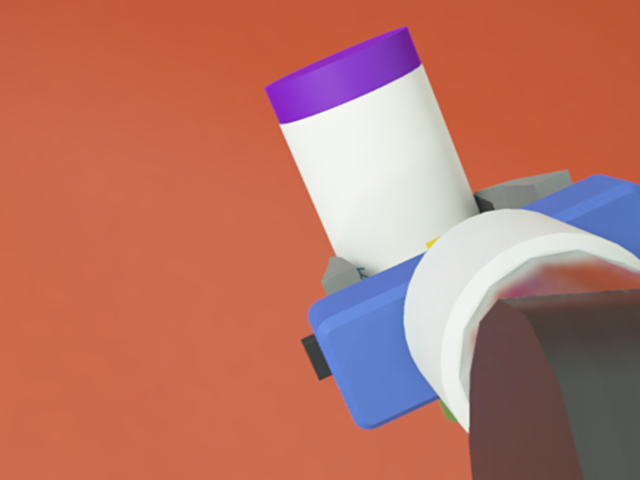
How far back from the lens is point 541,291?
0.187m
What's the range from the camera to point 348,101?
0.317m
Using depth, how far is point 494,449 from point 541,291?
0.045m
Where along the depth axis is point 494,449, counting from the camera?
0.154m
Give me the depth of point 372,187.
0.325m
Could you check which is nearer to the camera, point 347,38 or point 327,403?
point 327,403
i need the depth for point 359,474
1.422m
